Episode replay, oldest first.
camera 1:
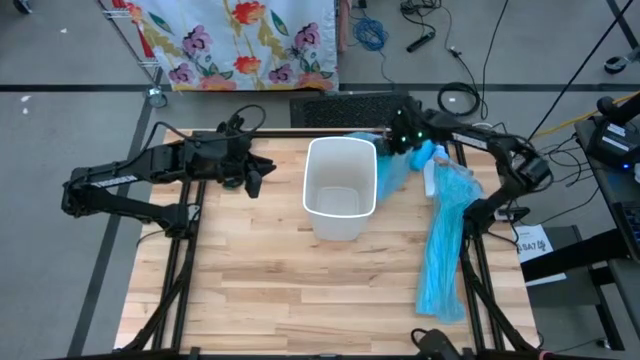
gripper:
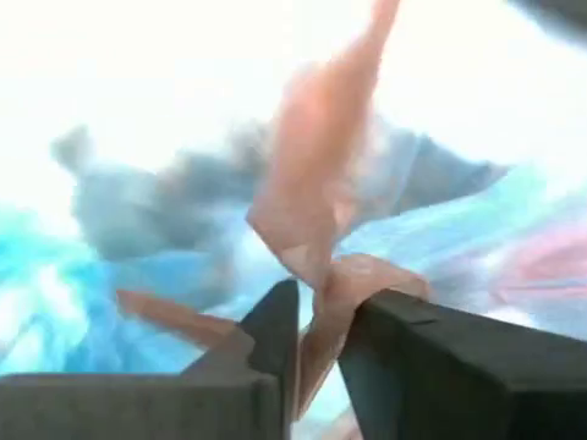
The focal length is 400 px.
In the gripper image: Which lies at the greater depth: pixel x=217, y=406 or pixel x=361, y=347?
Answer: Pixel x=361, y=347
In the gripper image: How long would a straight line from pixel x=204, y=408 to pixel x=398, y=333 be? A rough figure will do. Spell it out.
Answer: Four centimetres
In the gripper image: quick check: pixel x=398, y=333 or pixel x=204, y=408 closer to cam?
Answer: Pixel x=204, y=408
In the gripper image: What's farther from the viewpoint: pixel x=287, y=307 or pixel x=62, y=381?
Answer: Pixel x=287, y=307
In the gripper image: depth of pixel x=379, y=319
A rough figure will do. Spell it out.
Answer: Eight centimetres
